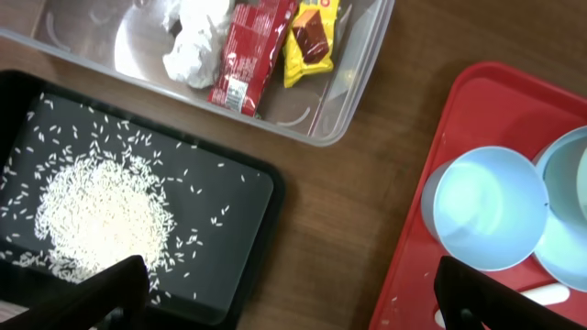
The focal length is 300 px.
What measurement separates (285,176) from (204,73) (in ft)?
0.41

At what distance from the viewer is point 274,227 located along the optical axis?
0.30m

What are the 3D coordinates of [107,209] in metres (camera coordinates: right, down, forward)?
(-0.182, 0.042, 0.288)

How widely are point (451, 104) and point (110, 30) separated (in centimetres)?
36.2

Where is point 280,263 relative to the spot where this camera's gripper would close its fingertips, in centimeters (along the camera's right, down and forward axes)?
(-1.4, 6.8, 21.4)

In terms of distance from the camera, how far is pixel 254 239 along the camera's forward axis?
0.30 m

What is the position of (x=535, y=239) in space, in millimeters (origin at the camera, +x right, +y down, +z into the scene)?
(235, 72, 287)

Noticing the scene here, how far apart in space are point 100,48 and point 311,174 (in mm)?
245

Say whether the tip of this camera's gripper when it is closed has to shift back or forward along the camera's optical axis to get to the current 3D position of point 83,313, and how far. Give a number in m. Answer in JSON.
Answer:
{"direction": "back", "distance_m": 0.028}

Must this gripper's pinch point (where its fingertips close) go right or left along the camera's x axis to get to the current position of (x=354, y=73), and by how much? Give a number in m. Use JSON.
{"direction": "right", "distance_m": 0.049}

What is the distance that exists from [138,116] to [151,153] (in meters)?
0.04

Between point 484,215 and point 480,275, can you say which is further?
point 484,215

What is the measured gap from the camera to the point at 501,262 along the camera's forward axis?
28.9cm

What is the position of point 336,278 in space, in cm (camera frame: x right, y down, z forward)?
(4.4, 11.9, 31.6)

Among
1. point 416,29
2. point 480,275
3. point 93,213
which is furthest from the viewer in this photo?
point 416,29

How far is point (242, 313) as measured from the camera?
1.003ft

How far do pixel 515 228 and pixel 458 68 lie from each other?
0.598 feet

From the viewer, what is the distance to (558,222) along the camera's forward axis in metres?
0.34

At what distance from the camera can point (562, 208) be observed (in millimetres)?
310

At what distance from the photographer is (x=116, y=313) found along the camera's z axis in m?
0.08

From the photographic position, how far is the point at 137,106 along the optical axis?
0.29m

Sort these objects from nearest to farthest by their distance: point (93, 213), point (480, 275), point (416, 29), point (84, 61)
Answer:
point (480, 275), point (84, 61), point (93, 213), point (416, 29)

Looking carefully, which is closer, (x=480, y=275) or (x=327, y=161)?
(x=480, y=275)

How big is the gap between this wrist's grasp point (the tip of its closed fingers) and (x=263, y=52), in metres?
0.22

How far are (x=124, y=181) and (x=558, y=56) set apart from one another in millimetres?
496

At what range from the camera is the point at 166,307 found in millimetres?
295

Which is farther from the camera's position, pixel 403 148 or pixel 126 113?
pixel 403 148
